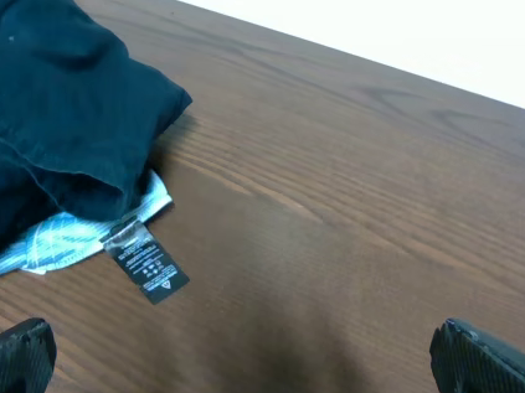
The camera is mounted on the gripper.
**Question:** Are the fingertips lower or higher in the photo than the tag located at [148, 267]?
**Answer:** Lower

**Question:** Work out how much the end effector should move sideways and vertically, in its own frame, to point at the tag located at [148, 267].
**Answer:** Left: 64 mm, then down: 86 mm

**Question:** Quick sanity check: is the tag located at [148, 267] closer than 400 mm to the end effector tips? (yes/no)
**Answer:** Yes

